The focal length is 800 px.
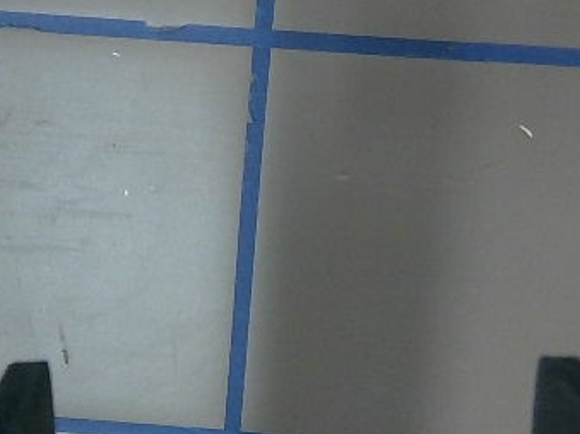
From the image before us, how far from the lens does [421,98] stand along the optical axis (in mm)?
440

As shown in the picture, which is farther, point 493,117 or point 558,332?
point 558,332

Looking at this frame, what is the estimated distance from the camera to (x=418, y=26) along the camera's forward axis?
0.430 m

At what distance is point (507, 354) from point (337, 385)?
10.0 centimetres

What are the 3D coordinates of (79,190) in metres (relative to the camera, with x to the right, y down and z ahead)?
(-0.120, -0.015, 0.448)

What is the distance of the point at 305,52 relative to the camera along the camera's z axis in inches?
17.01

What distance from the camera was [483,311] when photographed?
0.472m

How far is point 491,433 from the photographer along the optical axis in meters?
0.492

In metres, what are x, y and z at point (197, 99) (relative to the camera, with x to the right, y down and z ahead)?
(-0.051, -0.065, 0.437)

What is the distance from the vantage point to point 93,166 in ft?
1.460

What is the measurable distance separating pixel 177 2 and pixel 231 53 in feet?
0.132

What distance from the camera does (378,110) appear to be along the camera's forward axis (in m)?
0.441

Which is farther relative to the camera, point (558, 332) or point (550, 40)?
point (558, 332)

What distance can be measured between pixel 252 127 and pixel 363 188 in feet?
0.234

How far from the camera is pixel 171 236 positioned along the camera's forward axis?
45.6 cm

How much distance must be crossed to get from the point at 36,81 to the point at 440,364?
0.929 feet

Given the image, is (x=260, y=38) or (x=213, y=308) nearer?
(x=260, y=38)

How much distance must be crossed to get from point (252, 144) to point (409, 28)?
0.106m

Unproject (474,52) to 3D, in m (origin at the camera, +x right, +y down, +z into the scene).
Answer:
(0.099, -0.089, 0.434)

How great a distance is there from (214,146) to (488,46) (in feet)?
0.516

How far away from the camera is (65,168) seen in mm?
445
